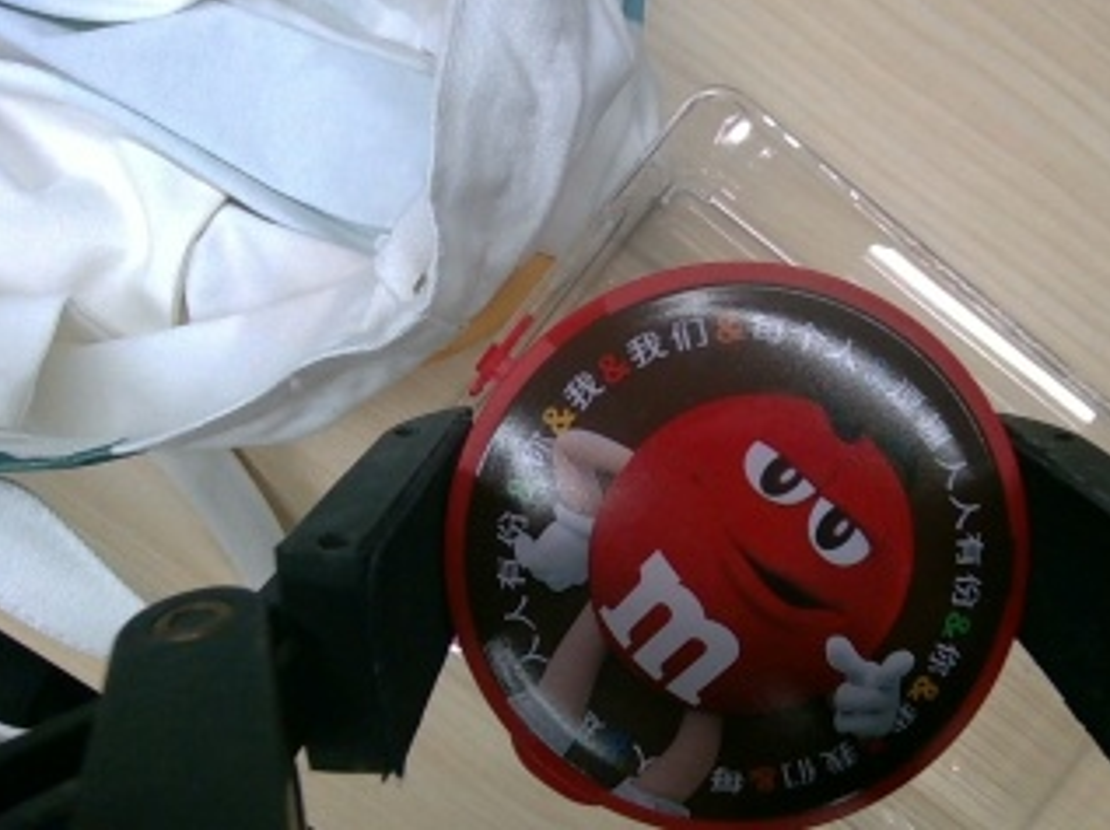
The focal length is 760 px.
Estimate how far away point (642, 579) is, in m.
0.069
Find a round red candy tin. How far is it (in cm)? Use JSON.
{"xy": [737, 551], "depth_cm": 6.9}
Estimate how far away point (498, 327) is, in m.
0.251
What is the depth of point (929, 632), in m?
0.070
